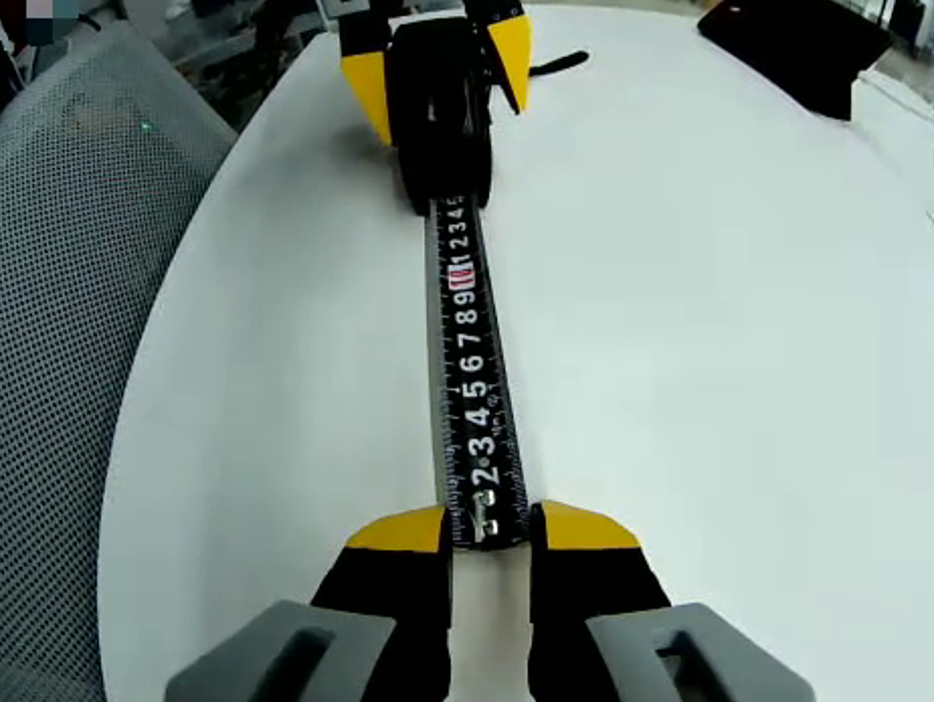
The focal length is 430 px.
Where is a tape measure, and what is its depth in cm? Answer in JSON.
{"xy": [486, 500], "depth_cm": 11.4}
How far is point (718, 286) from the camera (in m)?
0.17
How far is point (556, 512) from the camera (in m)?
0.09
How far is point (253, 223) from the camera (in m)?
0.21
